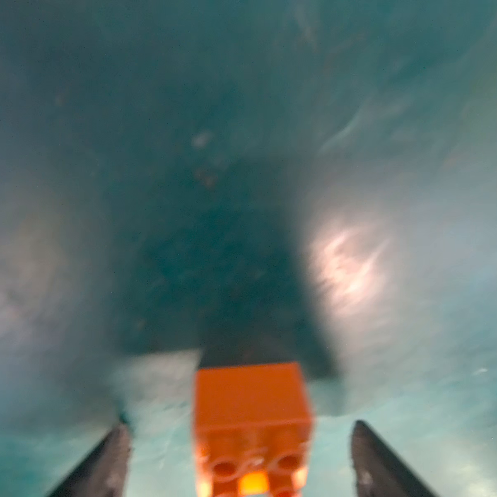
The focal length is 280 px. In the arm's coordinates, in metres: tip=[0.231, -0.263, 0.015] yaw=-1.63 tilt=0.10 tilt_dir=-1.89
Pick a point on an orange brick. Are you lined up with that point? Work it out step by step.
Orange brick: at (251, 413)
Where the gripper would land: (240, 419)
Gap right in the picture ≈ 0.002 m
Gap up in the picture ≈ 0.023 m
Picture right, in the arm's axes = (cos(yaw), sin(yaw)) = (cos(-1.63), sin(-1.63)) = (-0.059, -0.998)
Picture up, in the arm's axes = (-sin(yaw), cos(yaw)) = (0.998, -0.059)
Move = gap right * picture right + gap up * picture up = 0.002 * (-0.059, -0.998) + 0.023 * (0.998, -0.059) = (0.023, -0.003) m
New position = tip + move = (0.231, -0.263) + (0.023, -0.003) = (0.254, -0.266) m
Length of the move = sqrt(0.023^2 + (-0.003)^2) = 0.023 m
Lined up (within 0.02 m)? 0.023 >= 0.02, so no
